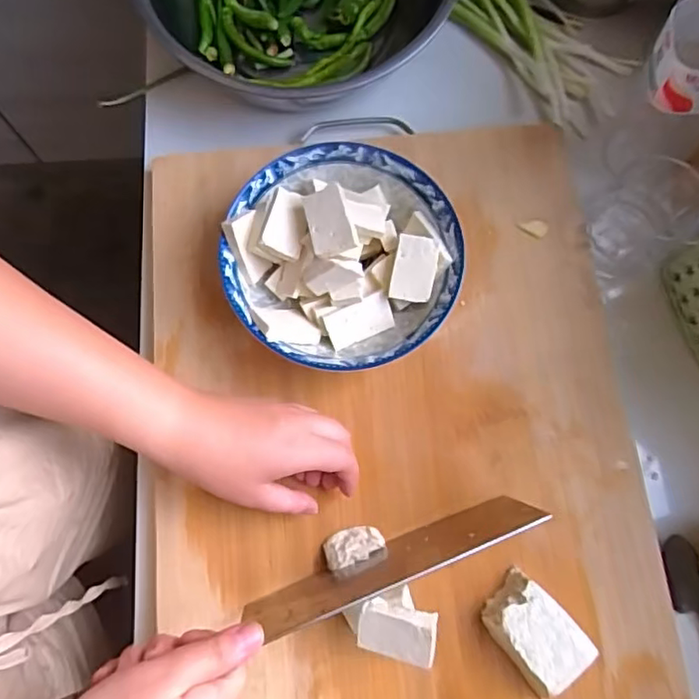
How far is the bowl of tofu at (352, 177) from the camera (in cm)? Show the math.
Endpoints: (217, 257), (466, 257)
Real size ≈ 19.1 cm
Apparent size = 466 − 217 = 249 px
Focal length ≈ 600 px
Depth = focal length × real size / apparent size = 600 × 19.1 / 249 = 46.0 cm
